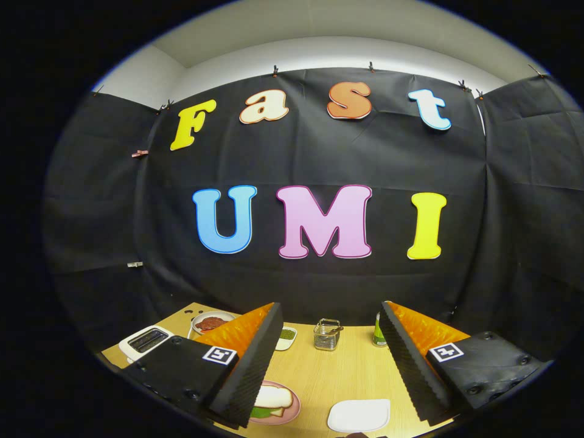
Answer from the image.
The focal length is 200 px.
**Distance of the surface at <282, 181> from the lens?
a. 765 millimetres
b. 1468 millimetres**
a.

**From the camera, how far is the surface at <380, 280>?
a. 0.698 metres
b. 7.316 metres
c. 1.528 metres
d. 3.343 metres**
a.

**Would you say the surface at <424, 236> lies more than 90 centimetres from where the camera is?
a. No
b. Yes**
a.

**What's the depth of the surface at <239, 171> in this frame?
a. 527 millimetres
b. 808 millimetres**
b.

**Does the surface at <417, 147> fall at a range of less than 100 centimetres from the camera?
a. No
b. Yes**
b.

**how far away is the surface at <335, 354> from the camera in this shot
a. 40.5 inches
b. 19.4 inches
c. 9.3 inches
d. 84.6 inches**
b.

